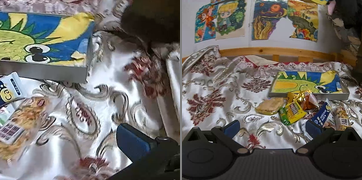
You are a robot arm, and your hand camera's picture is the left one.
| lens-to-granola bar seen at (23, 122) distance | 26 centimetres. |
| depth of the spot at pixel (110, 112) | 36 centimetres. |
| further back: the spot at pixel (41, 128) or the spot at pixel (127, 46) | The spot at pixel (127, 46). |
